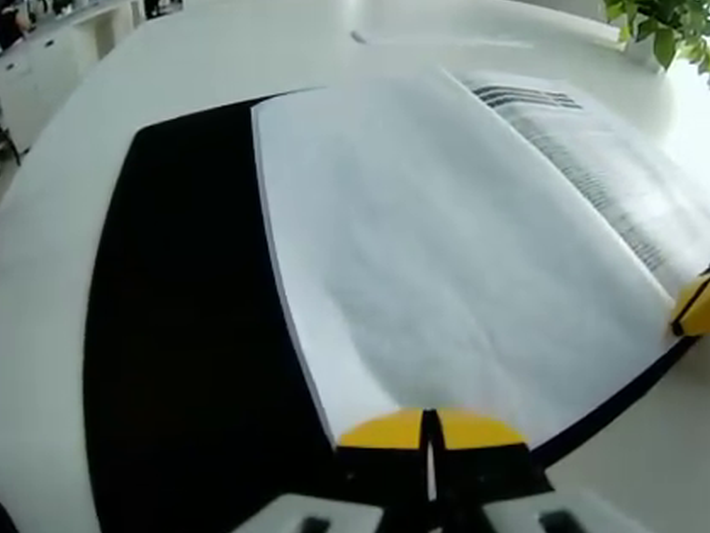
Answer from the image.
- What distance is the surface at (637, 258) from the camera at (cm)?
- The surface at (637, 258) sits about 16 centimeters away.
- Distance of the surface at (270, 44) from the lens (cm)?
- Approximately 40 centimeters.
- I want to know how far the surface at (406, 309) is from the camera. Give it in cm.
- The depth is 15 centimeters.
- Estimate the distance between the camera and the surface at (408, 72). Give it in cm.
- Looks like 33 centimeters.
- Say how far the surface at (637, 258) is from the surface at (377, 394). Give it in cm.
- approx 16 centimeters
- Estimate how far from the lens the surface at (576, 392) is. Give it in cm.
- It's about 12 centimeters away.
